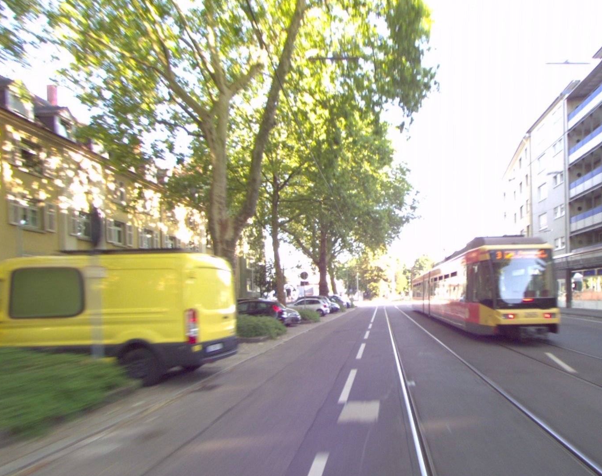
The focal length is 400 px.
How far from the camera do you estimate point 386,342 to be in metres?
13.1

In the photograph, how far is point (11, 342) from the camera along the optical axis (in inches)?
326

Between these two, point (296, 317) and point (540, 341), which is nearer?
point (540, 341)

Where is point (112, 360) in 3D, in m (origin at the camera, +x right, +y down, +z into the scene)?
(-3.25, 2.25, 7.75)

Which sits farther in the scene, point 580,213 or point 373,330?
point 580,213

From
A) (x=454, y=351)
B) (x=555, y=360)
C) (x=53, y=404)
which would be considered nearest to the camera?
(x=53, y=404)

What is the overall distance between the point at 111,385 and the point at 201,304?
1.95 metres

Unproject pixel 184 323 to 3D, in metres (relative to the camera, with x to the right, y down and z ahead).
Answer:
(-1.97, 1.57, 7.58)

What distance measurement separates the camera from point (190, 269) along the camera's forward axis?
7924mm

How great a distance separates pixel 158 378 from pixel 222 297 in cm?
200

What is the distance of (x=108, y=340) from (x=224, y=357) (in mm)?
2062

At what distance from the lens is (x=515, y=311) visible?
1006cm

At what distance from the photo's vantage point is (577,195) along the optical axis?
28.8 metres

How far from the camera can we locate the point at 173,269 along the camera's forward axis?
7.85 m

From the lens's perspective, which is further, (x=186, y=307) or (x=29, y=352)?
(x=29, y=352)

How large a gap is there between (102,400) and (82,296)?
2188mm

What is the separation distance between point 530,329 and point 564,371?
3.71 meters

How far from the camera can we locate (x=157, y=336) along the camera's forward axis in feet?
25.0

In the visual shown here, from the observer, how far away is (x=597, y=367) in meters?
7.25

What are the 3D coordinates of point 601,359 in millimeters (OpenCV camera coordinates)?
(7064, 2778, 8022)

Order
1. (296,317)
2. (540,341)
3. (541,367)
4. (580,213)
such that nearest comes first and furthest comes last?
1. (541,367)
2. (540,341)
3. (296,317)
4. (580,213)

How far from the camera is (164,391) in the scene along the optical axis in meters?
8.00

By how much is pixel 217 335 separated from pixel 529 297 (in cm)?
1023
